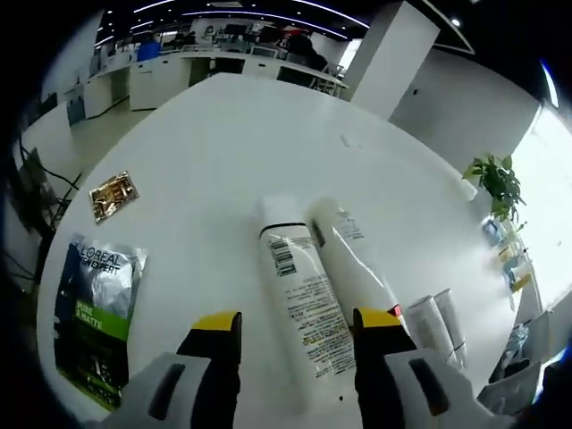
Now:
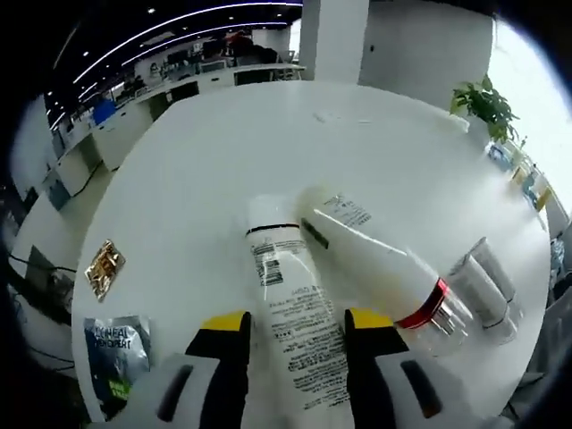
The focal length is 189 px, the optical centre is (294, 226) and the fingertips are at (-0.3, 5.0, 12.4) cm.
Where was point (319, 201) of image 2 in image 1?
[329, 210]
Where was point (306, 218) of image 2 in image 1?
[316, 220]
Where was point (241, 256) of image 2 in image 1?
[250, 237]
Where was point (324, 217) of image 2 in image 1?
[328, 224]
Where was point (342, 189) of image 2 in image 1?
[350, 208]
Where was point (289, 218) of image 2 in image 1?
[302, 218]
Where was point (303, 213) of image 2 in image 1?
[314, 215]
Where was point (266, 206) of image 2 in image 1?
[284, 203]
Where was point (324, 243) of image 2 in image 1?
[321, 242]
